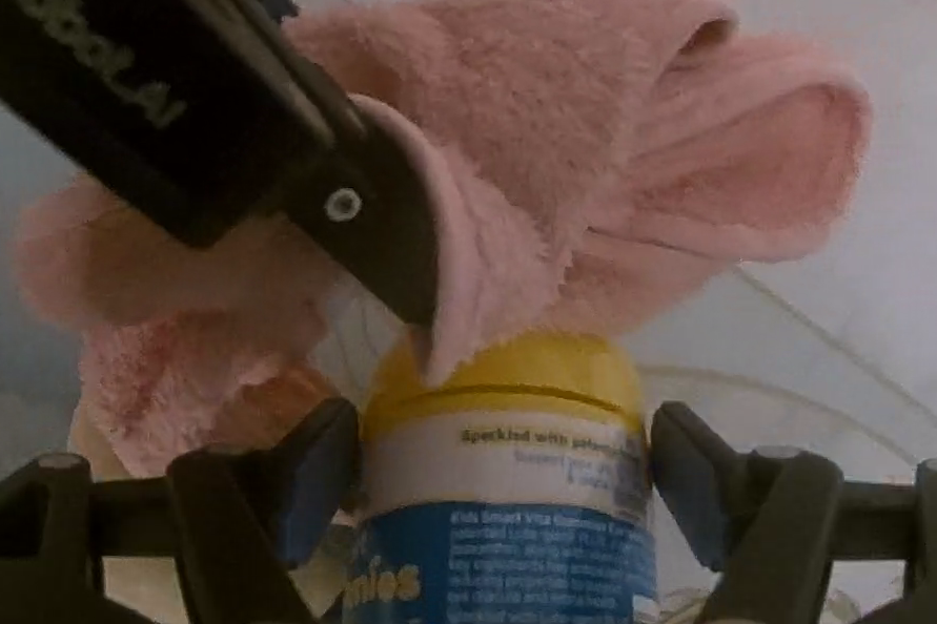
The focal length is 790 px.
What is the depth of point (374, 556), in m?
0.114
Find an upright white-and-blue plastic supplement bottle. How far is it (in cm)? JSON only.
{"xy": [515, 505], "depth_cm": 11.2}
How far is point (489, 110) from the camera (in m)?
0.125
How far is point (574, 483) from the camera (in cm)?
11.6
